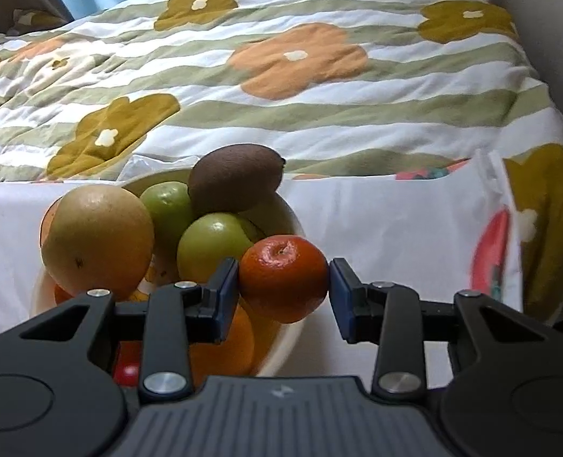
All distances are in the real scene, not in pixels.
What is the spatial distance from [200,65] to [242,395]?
2.820 feet

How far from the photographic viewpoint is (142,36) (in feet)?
3.255

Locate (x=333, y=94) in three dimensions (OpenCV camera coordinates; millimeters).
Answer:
(93, -236, 678)

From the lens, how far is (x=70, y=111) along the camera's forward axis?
834 millimetres

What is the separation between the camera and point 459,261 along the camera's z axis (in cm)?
24.7

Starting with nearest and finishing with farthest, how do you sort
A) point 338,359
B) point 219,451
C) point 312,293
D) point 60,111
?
point 219,451, point 312,293, point 338,359, point 60,111

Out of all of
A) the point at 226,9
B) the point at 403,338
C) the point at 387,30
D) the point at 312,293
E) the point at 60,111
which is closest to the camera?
the point at 403,338

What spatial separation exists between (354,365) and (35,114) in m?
1.011

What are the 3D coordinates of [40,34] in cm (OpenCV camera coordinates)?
(-90.8, -69.1, 115.9)

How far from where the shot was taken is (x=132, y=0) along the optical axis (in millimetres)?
1111

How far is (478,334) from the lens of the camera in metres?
0.074

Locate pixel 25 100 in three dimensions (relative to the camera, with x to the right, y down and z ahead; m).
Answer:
(-0.729, -0.337, 0.919)

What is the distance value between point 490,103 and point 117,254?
60.2cm

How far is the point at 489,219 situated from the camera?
0.241m

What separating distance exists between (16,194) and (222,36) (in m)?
0.676

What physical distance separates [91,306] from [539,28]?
1.120 meters

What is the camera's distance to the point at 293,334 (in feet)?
0.693

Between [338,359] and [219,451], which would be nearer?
[219,451]

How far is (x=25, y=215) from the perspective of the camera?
35.8 centimetres

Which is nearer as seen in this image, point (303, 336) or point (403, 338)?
point (403, 338)

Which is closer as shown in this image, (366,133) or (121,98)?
(366,133)

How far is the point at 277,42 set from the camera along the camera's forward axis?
80.8cm

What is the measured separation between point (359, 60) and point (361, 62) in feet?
0.035
